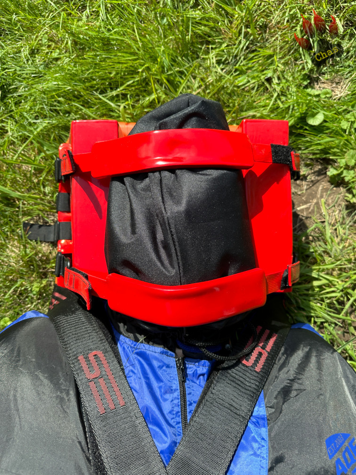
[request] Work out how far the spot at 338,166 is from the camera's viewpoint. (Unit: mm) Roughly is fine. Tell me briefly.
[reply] 723 millimeters or so.
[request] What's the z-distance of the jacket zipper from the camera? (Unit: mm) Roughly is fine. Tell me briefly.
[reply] Approximately 549 millimeters.
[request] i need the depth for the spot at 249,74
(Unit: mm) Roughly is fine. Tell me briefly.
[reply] Roughly 732 millimeters.
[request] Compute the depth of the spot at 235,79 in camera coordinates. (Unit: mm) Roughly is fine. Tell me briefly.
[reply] The depth is 734 millimeters.
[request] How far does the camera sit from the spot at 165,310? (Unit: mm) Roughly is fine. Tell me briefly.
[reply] 477 millimeters.
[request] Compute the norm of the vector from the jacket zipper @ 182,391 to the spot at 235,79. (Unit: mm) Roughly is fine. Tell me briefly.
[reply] Around 509 millimeters, point to point.
